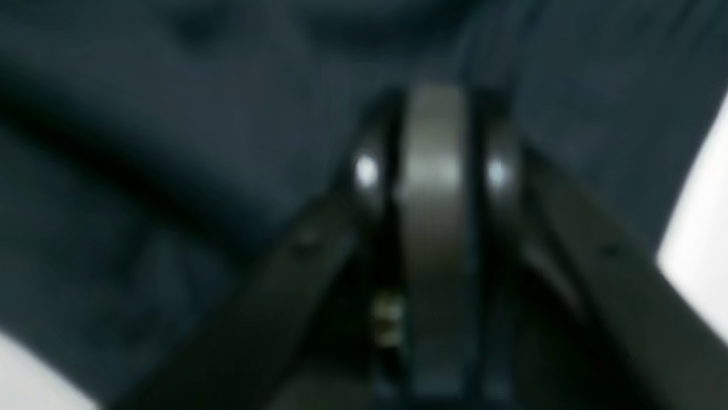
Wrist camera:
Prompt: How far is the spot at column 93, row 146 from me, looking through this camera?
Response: About 14.1 cm

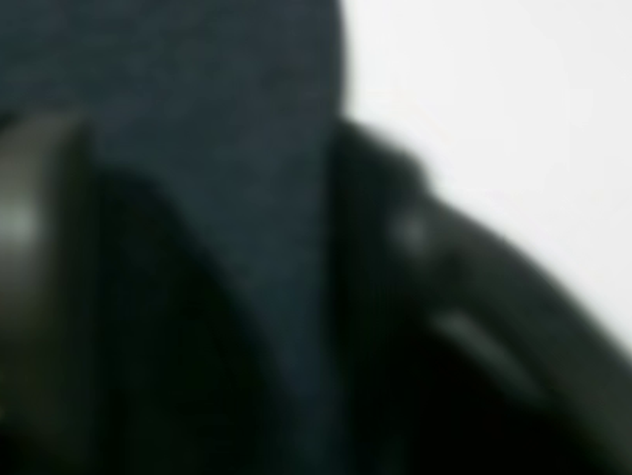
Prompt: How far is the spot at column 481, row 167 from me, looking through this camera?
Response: About 13.3 cm

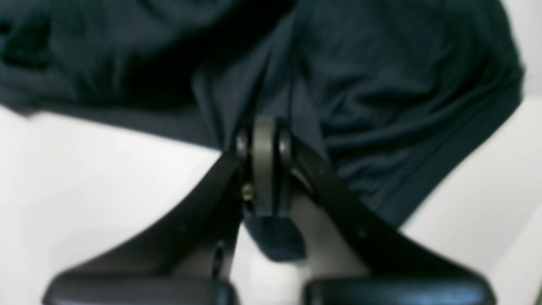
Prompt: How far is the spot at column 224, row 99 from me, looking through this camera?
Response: About 13.8 cm

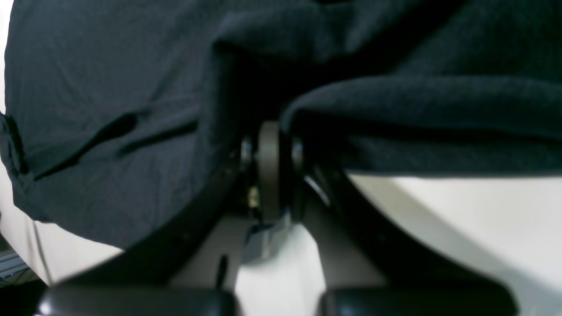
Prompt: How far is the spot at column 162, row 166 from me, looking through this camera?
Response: About 17.1 cm

